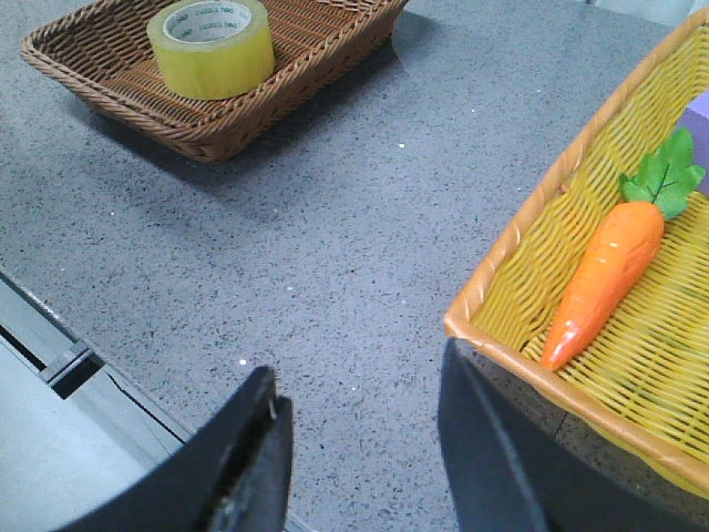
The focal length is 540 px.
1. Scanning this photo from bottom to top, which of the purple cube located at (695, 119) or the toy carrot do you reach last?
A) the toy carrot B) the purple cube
B) the purple cube
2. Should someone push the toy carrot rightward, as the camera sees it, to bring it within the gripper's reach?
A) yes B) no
B) no
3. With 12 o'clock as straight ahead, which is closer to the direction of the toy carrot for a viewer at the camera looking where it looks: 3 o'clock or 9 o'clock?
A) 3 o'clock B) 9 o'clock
A) 3 o'clock
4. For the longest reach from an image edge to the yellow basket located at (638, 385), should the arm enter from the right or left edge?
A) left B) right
A) left
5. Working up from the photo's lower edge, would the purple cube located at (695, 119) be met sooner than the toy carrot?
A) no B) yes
A) no
